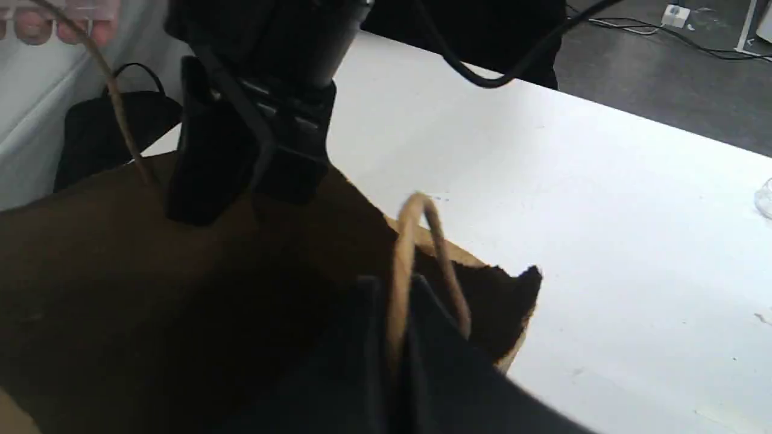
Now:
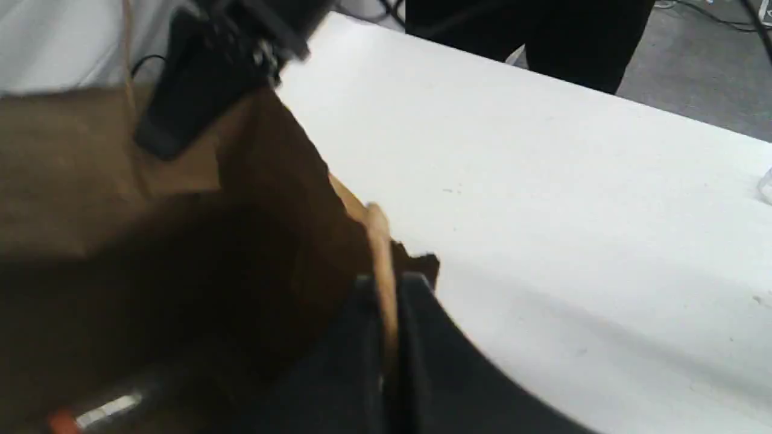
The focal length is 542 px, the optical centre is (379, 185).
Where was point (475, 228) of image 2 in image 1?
[465, 237]
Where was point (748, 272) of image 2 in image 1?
[750, 287]
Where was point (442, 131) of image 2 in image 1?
[431, 138]
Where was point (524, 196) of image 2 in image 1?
[516, 206]
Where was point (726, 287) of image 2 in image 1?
[728, 302]
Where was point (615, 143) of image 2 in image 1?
[609, 154]
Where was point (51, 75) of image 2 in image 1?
[23, 76]
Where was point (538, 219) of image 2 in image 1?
[531, 229]
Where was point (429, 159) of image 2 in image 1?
[418, 165]
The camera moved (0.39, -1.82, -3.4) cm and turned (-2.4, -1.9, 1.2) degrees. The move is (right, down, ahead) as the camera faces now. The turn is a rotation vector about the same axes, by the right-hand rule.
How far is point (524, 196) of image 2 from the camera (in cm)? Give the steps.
Same point in image 1: (516, 206)
Lens distortion: small
With the camera's turn undone = (516, 206) rotated by (2.4, 1.9, -1.2) degrees = (535, 180)
Disparity in y = 180 − 196 = -16 px
Pixels from centre = 180 − 185 = -5 px
Depth = (focal length × move down − pixels from centre × move ahead) / disparity = (542 × (-1.82) − (-5) × (-3.4)) / (-16) = (-986.44 − 17) / (-16) = -1003.44 / (-16) = 62.7 cm
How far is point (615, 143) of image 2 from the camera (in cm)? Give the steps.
Same point in image 1: (609, 154)
Lens distortion: small
With the camera's turn undone = (609, 154) rotated by (2.4, 1.9, -1.2) degrees = (630, 125)
Disparity in y = 125 − 143 = -18 px
Pixels from centre = 125 − 185 = -60 px
Depth = (focal length × move down − pixels from centre × move ahead) / disparity = (542 × (-1.82) − (-60) × (-3.4)) / (-18) = (-986.44 − 204) / (-18) = -1190.44 / (-18) = 66.1 cm
